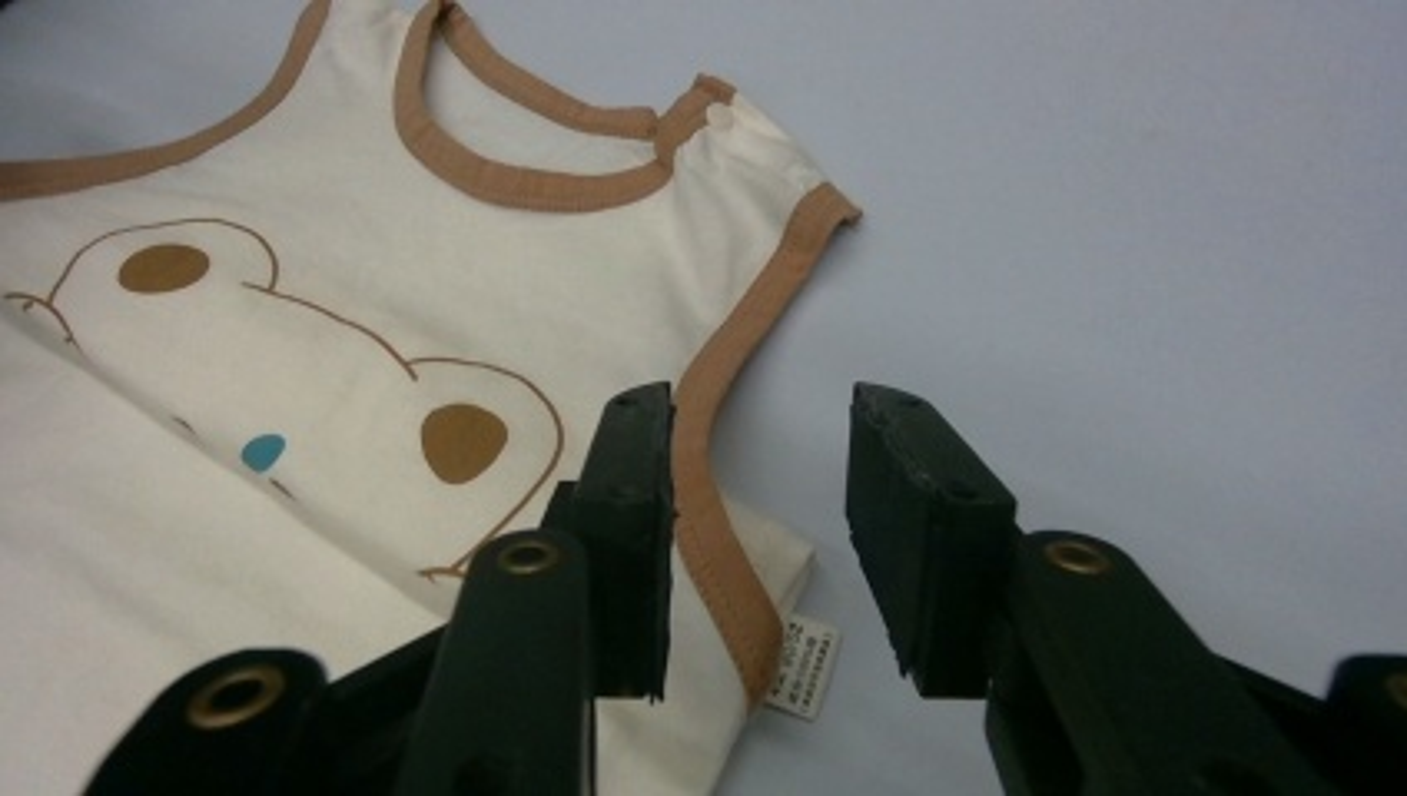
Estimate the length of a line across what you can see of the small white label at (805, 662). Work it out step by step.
Real span: about 1.9 cm
Edges: (790, 711), (818, 623)
Span in pixels = sqrt((818 - 790)^2 + (711 - 623)^2) = 92 px
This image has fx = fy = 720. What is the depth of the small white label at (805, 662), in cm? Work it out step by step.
Distance = focal length * real span / span in pixels = 720 * 1.9 / 92 = 14.9 cm
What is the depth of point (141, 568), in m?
0.18
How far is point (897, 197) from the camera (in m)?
0.21
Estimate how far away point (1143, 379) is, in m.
0.18
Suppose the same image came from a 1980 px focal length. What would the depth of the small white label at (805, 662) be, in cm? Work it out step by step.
Distance = focal length * real span / span in pixels = 1980 * 1.9 / 92 = 40.9 cm
